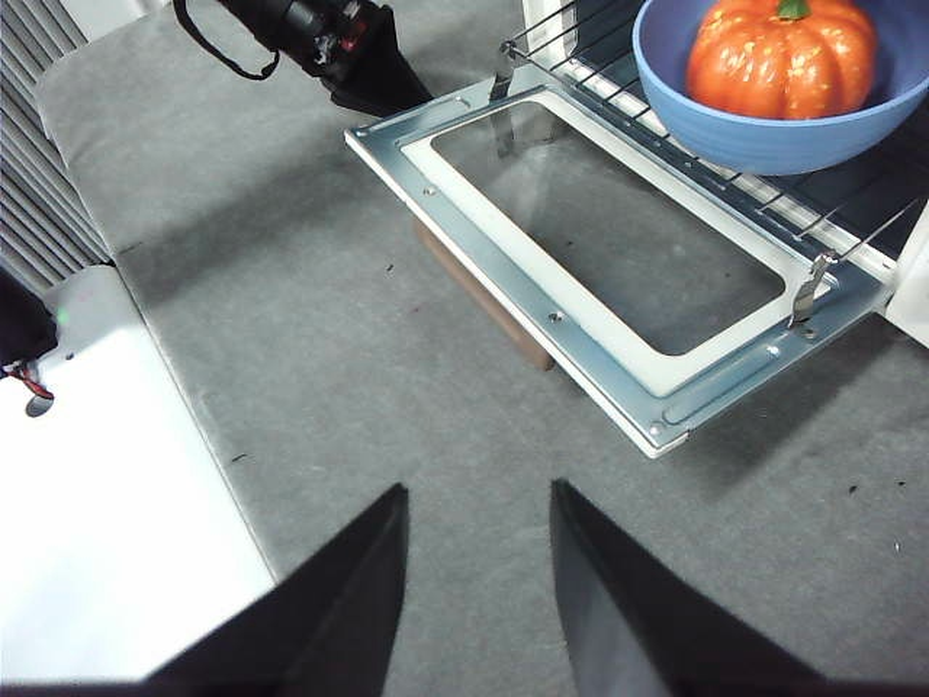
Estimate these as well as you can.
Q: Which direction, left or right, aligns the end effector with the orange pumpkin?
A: right
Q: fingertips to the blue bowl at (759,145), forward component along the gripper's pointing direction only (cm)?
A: approximately 17.9 centimetres
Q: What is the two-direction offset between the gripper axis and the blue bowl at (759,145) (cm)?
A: 11.7 centimetres right, 5.1 centimetres up
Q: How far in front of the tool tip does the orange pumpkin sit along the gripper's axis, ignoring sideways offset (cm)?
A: approximately 21.2 centimetres
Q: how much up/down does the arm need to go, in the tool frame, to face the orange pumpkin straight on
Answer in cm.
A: 8.6 centimetres up
